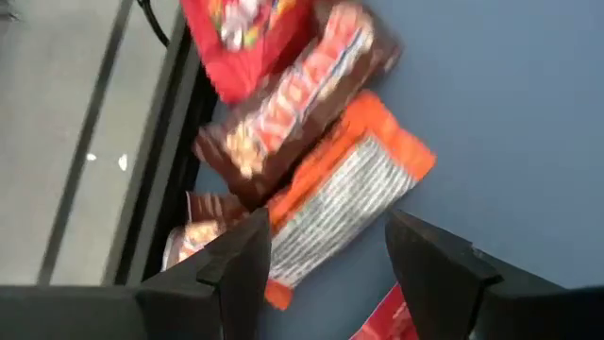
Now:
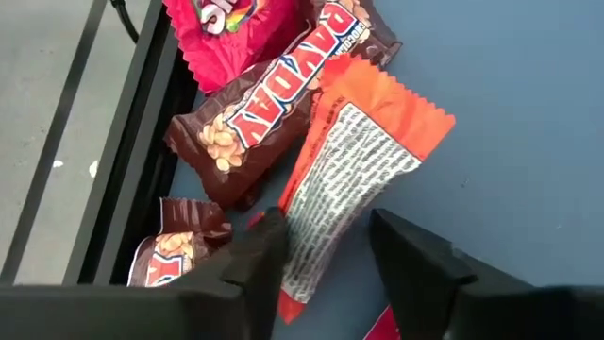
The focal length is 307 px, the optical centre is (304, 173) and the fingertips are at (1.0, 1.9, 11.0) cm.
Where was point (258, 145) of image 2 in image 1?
[276, 152]
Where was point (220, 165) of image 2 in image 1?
[243, 170]
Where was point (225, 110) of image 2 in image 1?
[245, 120]
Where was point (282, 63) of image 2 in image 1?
[295, 74]
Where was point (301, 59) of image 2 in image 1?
[311, 71]
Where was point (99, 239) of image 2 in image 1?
[139, 229]
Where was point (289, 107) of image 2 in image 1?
[302, 115]
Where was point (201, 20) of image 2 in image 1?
[221, 36]
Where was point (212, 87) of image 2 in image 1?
[232, 96]
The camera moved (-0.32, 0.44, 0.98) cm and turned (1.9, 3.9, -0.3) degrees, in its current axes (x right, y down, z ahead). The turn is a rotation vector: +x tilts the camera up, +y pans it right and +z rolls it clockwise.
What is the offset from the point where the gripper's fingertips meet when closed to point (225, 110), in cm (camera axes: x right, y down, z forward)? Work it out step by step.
In image 1: (245, 120)
Lens distortion: small
Corrected for the turn = (245, 120) rotated by (-1.9, -3.9, 0.3) degrees = (224, 129)
Disparity in y = 129 - 110 = 19 px
Pixels from centre = 129 - 173 = -44 px
Depth = (focal length · move down - pixels from centre · move ahead) / disparity = (307 · 0.44 - (-44) · 0.98) / 19 = (135.08 - (-43.12)) / 19 = 178.2 / 19 = 9.4 cm
Right of the camera = (x - centre x) · depth / focal length = (225 - 304) · 9.4 / 307 = -2.4 cm
Down from the camera = (y - centre y) · depth / focal length = (110 - 173) · 9.4 / 307 = -1.9 cm
Offset = (right, down, depth) - fingertips = (-2.4, -1.9, 9.4) - (1.0, 1.9, 11.0) = (-3.4, -3.8, -1.6) cm
Between the fingers? no
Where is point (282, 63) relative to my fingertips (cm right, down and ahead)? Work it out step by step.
In image 1: (295, 74)
Lens distortion: small
Corrected for the turn = (295, 74) rotated by (-1.9, -3.9, 0.3) degrees = (275, 85)
Disparity in y = 85 - 63 = 22 px
Pixels from centre = 85 - 173 = -88 px
Depth = (focal length · move down - pixels from centre · move ahead) / disparity = (307 · 0.44 - (-88) · 0.98) / 22 = (135.08 - (-86.24)) / 22 = 221.32 / 22 = 10.1 cm
Right of the camera = (x - centre x) · depth / focal length = (282 - 304) · 10.1 / 307 = -0.7 cm
Down from the camera = (y - centre y) · depth / focal length = (63 - 173) · 10.1 / 307 = -3.6 cm
Offset = (right, down, depth) - fingertips = (-0.7, -3.6, 10.1) - (1.0, 1.9, 11.0) = (-1.7, -5.5, -0.9) cm
Between the fingers? no
